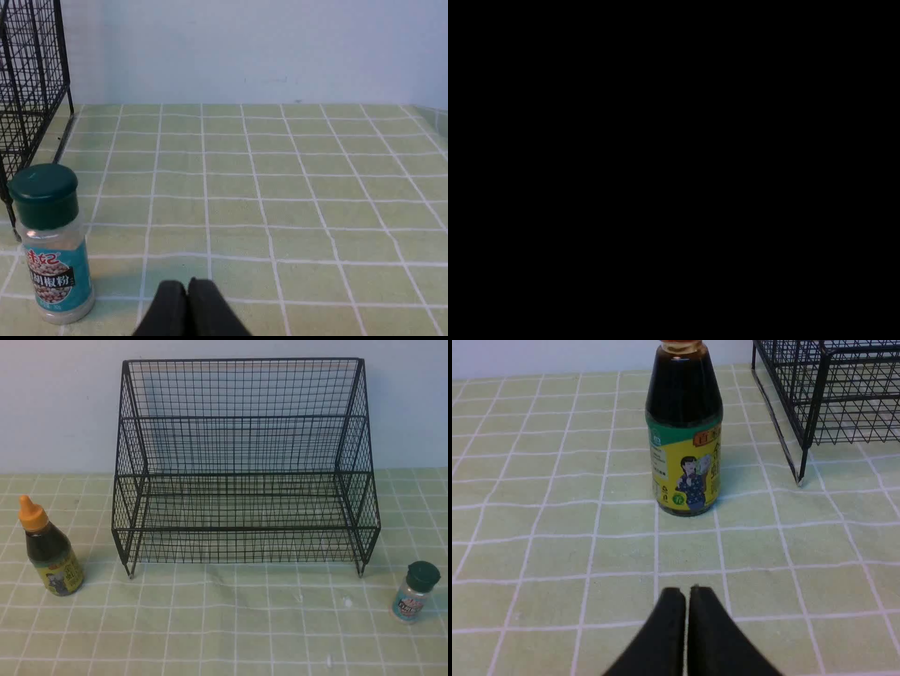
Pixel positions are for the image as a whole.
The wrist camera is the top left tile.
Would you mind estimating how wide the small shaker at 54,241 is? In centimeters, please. Roughly 3.5 cm.
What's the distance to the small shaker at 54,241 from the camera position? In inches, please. Roughly 10.4 in.
